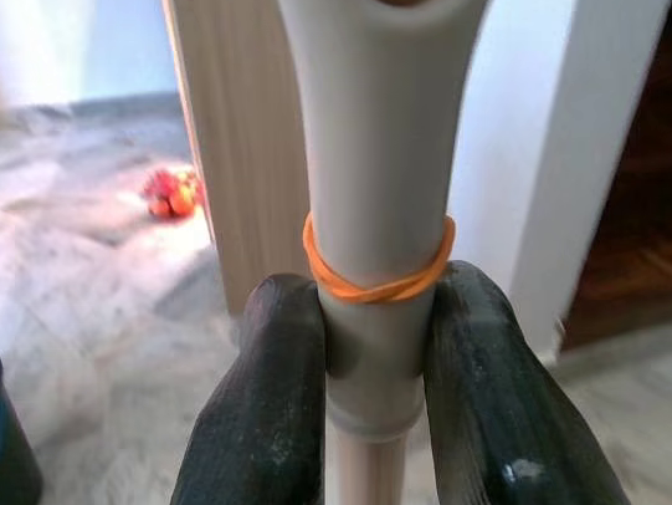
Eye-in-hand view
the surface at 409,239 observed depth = 70 mm.
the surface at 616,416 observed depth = 973 mm.
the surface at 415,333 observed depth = 83 mm.
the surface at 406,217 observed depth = 68 mm.
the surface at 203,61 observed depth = 941 mm.
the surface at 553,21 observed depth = 674 mm.
